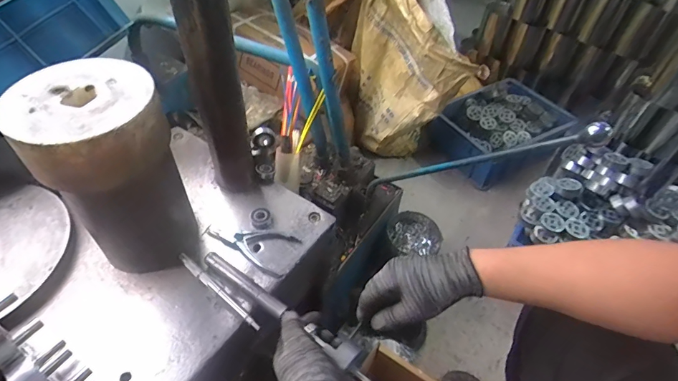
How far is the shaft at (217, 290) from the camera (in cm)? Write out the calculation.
Edge pixels: (180, 256), (260, 327)
Actual span across the line of sight ≈ 14.4 cm
Span in the image = √((260 − 180)² + (327 − 256)²) = 107 px
Focal length ≈ 400 px
Depth = focal length × actual span ÷ span in the image = 400 × 14.4 ÷ 107 = 53.8 cm
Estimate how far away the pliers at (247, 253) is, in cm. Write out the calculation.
Edge pixels: (205, 231), (284, 275)
Actual span across the line of sight ≈ 13.5 cm
Span in the image = √((284 − 205)² + (275 − 231)²) = 90 px
Depth = focal length × actual span ÷ span in the image = 400 × 13.5 ÷ 90 = 60.0 cm
